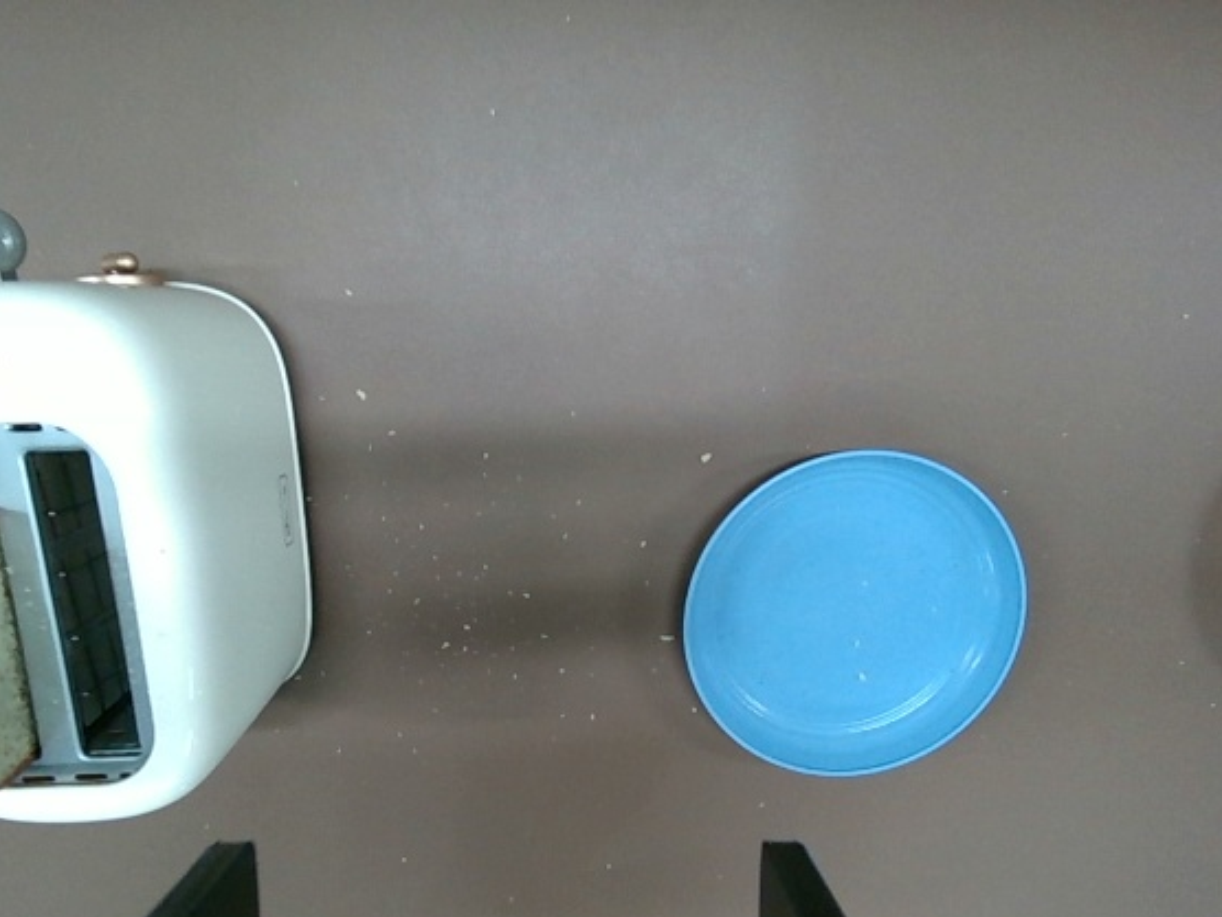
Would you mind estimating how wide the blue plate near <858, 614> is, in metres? 0.201 metres.
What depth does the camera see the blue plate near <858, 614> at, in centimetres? 50.6 centimetres.
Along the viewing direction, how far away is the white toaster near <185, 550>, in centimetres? 33.4 centimetres.
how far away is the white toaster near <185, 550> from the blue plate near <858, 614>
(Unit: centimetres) 36.9 centimetres.
